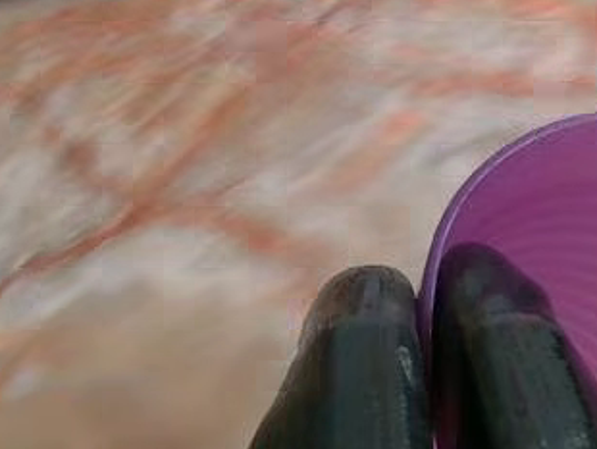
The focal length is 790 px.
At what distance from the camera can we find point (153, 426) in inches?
11.92

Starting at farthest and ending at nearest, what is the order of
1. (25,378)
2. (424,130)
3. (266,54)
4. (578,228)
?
(266,54), (424,130), (25,378), (578,228)

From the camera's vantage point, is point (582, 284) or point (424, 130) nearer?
point (582, 284)

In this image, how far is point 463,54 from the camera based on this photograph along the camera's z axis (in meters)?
0.485

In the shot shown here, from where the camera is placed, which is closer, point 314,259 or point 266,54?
point 314,259

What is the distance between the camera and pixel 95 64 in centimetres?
60.9

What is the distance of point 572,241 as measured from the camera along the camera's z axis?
0.422 ft

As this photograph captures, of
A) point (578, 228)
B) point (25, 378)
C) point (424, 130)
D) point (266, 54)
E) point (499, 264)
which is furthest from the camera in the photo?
point (266, 54)

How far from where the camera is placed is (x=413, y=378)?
0.226 feet

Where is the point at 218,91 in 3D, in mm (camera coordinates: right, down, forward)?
(-52, -88, 524)

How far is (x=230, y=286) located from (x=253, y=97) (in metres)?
0.182

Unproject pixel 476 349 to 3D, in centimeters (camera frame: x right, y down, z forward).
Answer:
(1.6, 1.2, 7.0)

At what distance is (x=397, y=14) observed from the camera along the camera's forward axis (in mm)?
558

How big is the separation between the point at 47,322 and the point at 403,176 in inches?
7.31

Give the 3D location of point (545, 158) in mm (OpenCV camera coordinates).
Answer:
(38, -10, 117)

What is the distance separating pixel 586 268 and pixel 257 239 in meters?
0.261

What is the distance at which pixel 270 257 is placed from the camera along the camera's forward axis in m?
0.369

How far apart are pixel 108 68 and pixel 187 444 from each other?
1.234 feet

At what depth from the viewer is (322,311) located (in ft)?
0.280

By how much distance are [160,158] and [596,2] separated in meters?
0.299

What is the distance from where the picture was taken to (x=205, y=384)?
0.314 m

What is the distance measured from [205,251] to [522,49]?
0.238 metres

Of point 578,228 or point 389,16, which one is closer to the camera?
point 578,228
